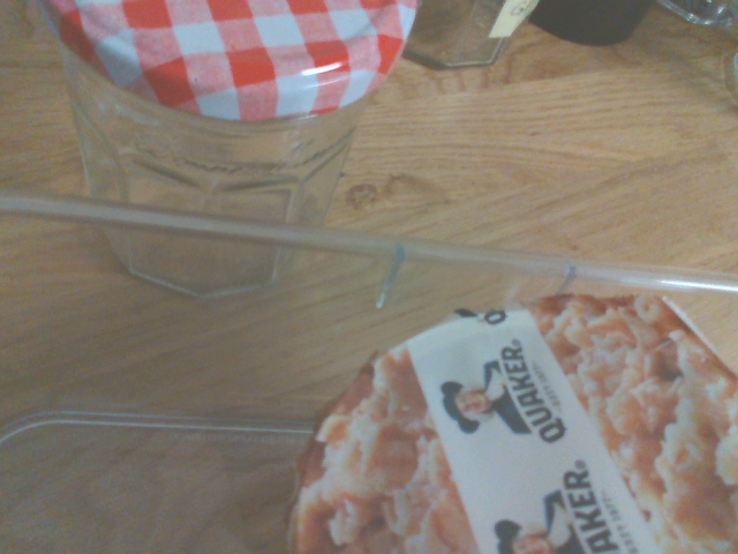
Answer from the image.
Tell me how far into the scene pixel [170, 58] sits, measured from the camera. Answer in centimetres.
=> 15.3
